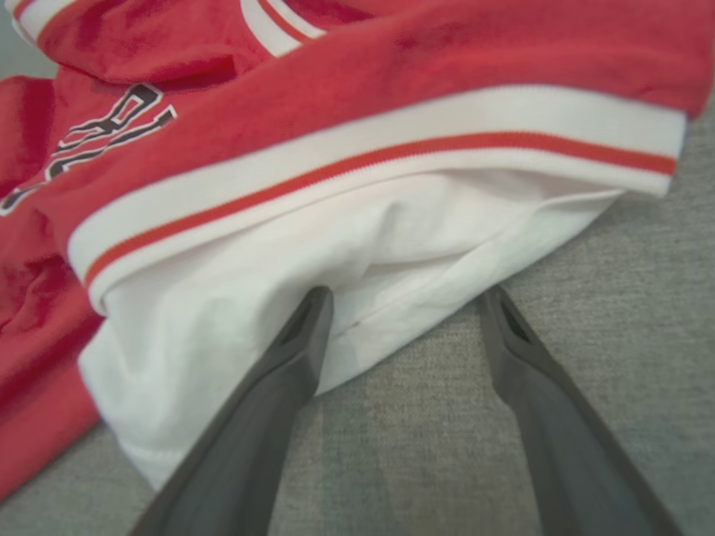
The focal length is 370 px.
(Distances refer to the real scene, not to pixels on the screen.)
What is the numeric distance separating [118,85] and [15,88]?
59mm

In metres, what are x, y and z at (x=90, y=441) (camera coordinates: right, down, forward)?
(-0.092, 0.060, 0.132)

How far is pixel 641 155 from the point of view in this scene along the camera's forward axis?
0.075 metres

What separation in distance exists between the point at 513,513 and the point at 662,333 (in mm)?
55

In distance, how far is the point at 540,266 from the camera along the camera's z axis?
94 millimetres

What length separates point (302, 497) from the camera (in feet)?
0.334

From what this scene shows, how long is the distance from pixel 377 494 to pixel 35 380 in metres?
0.128

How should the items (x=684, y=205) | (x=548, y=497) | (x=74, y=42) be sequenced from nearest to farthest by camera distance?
(x=548, y=497), (x=684, y=205), (x=74, y=42)

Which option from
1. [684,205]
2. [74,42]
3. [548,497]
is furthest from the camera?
[74,42]

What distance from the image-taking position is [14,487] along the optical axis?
0.453 ft

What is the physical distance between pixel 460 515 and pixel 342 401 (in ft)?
0.134

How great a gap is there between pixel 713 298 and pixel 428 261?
68 mm

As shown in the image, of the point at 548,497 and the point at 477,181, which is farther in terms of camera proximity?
the point at 477,181

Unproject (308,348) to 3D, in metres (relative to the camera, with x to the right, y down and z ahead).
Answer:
(-0.010, 0.018, 0.081)

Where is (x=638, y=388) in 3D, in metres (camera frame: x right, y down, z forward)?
(0.065, 0.028, 0.078)

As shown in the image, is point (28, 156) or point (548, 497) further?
point (28, 156)

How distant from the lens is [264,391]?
0.072 metres

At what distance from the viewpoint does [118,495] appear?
12.3 cm

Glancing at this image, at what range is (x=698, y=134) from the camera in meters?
0.088

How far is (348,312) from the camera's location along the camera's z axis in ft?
0.338

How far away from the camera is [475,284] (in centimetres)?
9.3

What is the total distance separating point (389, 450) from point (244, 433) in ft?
0.151
